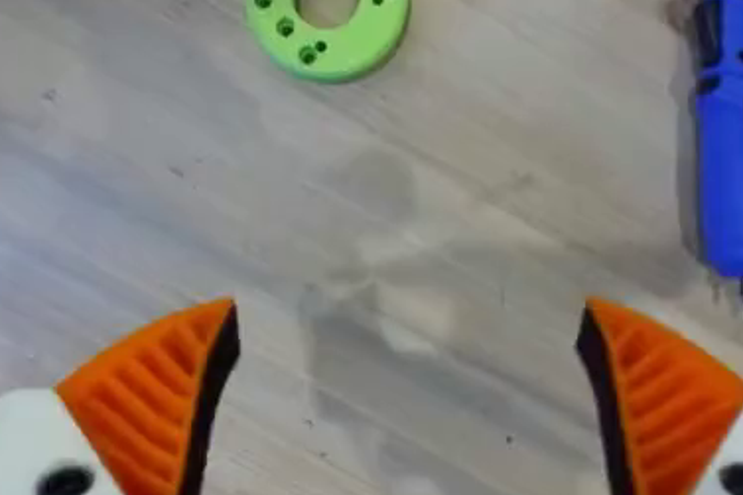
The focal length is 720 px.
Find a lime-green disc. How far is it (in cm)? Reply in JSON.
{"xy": [337, 54], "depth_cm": 40.2}
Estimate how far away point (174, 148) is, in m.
0.43
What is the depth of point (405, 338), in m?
0.43
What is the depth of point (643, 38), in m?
0.42
